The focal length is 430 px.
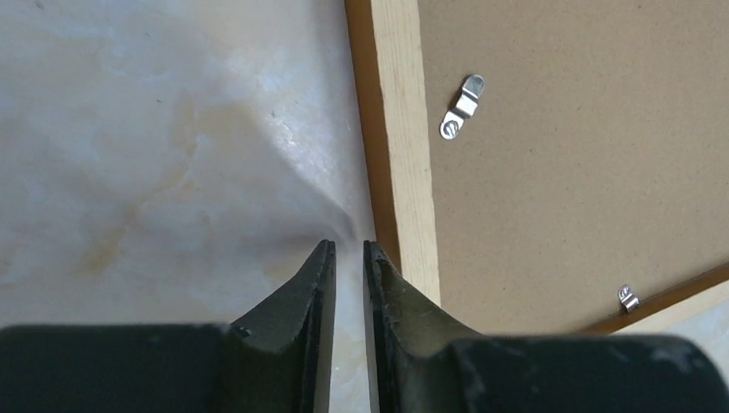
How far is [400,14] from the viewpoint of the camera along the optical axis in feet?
0.396

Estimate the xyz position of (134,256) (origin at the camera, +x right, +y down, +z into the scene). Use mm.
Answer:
(-73, 16, 132)

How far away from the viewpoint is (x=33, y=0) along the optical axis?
4.00 inches

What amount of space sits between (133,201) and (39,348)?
106 millimetres

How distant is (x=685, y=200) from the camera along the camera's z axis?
0.217 meters

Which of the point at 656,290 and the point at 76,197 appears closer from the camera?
the point at 76,197

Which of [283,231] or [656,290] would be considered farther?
[656,290]

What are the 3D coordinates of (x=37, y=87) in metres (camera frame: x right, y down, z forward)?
(-0.087, -0.031, 0.108)

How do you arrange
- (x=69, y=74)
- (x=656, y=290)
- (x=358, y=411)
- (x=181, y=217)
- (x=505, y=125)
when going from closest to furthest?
(x=69, y=74) < (x=181, y=217) < (x=505, y=125) < (x=358, y=411) < (x=656, y=290)

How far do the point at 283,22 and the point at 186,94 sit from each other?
36 mm

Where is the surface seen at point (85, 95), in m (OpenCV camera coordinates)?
(-0.076, -0.030, 0.113)

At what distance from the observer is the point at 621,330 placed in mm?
219

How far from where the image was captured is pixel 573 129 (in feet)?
0.576

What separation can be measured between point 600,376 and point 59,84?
13.4 cm

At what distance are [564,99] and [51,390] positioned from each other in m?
0.181

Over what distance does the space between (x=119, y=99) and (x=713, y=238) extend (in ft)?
0.946

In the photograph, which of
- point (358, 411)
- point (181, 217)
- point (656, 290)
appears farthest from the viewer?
point (656, 290)

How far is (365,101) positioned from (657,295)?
0.201 meters

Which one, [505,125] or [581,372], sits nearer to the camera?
[581,372]

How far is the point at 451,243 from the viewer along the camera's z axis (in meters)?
0.171

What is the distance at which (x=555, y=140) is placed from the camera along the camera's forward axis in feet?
0.571

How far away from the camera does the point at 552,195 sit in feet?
0.601

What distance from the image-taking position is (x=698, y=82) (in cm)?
19.3
